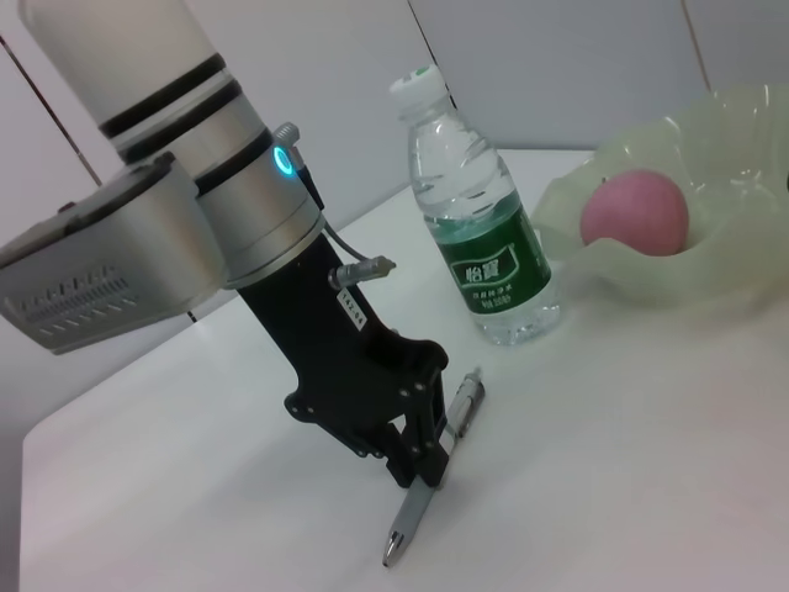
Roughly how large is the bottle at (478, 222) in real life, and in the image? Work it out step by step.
Actual size ≈ 18.1 cm
Opposite edges: (413, 71), (528, 339)
Size in pixels = √((528 - 413)² + (339 - 71)²) = 292 px
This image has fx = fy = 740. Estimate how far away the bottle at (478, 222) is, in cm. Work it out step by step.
Depth = focal length · actual size / size in pixels = 740 · 18.1 / 292 = 45.9 cm
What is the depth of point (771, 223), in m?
0.382
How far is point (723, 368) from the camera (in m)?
0.379
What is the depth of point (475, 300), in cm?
47.5
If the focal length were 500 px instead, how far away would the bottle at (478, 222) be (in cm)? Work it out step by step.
Depth = focal length · actual size / size in pixels = 500 · 18.1 / 292 = 31.0 cm
